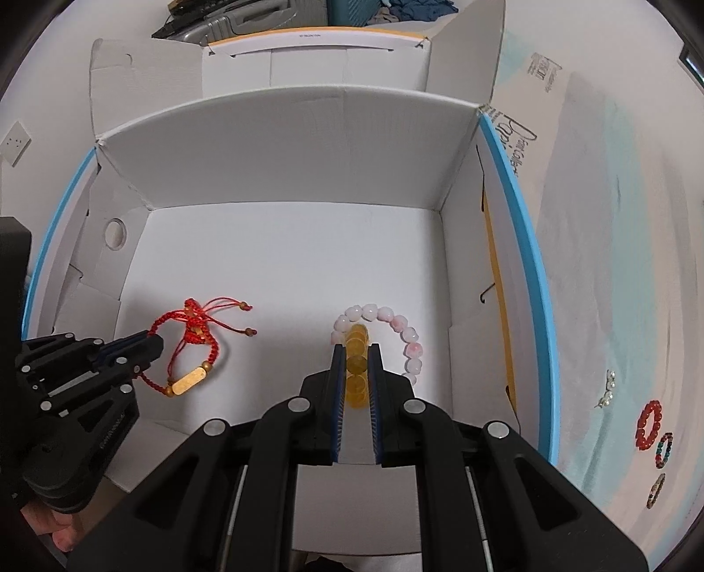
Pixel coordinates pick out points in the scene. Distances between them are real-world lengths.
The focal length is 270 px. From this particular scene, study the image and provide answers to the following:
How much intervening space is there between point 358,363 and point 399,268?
114mm

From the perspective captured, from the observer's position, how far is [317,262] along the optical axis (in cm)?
22.1

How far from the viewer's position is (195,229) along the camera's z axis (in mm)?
231

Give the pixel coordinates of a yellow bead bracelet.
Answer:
(355,370)

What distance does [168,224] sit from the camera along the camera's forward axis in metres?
0.233

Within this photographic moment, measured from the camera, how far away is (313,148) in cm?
18.4

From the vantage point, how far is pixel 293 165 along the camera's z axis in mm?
201

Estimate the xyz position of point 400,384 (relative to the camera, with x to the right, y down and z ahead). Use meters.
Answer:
(0.014, 0.035, 0.091)

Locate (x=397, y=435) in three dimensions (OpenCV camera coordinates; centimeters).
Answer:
(1.1, 4.2, 6.8)

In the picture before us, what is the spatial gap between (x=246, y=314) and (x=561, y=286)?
0.988ft

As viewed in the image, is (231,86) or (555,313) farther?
(231,86)

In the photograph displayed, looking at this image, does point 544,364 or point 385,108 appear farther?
point 385,108

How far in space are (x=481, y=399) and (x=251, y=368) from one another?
16.1 centimetres

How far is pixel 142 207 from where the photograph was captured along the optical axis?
0.225 meters

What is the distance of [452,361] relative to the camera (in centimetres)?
19.1

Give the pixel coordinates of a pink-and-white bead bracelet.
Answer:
(400, 322)

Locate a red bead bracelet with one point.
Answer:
(649, 425)

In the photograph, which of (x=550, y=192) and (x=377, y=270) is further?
(x=550, y=192)

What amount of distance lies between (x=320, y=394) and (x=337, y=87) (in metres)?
0.169

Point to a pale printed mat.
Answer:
(616,264)

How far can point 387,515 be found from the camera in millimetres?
153
